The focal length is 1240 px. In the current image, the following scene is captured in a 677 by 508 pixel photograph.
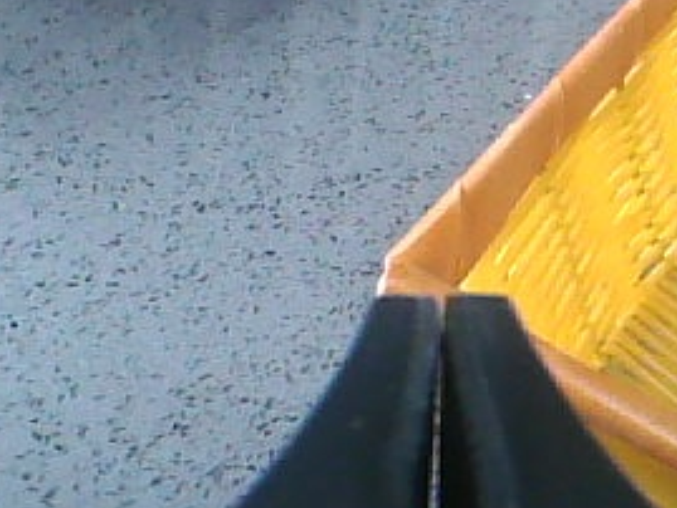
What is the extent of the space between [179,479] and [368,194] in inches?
4.10

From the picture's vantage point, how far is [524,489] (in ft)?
0.267

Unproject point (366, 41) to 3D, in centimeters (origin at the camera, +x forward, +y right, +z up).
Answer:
(41.5, 0.9, 7.2)

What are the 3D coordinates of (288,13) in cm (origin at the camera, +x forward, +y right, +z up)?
(42.5, -1.8, 8.3)

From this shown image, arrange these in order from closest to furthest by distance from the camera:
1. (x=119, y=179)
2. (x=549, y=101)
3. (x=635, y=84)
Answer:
(x=549, y=101) < (x=635, y=84) < (x=119, y=179)

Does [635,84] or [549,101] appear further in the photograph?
[635,84]

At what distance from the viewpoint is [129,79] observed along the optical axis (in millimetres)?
398

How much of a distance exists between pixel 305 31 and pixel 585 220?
164mm

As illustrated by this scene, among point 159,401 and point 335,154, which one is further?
point 335,154

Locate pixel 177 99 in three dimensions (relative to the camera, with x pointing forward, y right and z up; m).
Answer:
(0.391, -0.051, 0.049)

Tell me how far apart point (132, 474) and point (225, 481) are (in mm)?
21

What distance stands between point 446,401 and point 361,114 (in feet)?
0.978

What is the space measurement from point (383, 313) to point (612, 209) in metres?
0.201

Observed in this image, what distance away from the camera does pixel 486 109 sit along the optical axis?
392 millimetres

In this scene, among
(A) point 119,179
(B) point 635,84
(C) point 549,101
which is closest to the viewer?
(C) point 549,101

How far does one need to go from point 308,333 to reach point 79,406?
5.8 centimetres

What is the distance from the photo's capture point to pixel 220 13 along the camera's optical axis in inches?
16.69

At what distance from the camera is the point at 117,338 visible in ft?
1.068

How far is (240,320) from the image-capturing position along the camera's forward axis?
330 millimetres

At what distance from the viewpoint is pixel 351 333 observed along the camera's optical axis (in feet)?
1.075

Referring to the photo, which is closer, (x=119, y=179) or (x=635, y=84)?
(x=635, y=84)

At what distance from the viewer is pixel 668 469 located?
215 millimetres

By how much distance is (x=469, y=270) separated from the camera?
0.247 m
